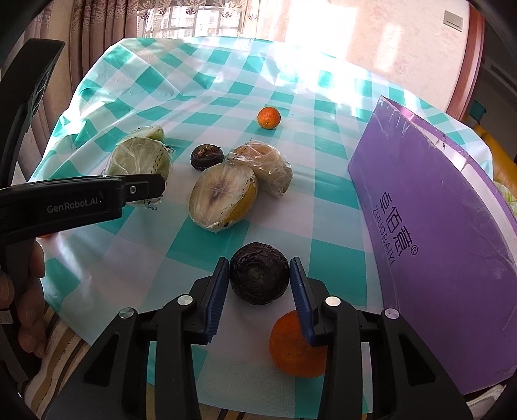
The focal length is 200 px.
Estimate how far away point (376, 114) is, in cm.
18.6
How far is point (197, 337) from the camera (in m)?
0.061
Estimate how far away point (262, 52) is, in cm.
44.1
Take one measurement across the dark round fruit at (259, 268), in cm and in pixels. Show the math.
Physical size ≈ 4.0 cm
Edge pixels: (259, 242), (259, 305)
Size in the image = 305 − 242 = 63 px
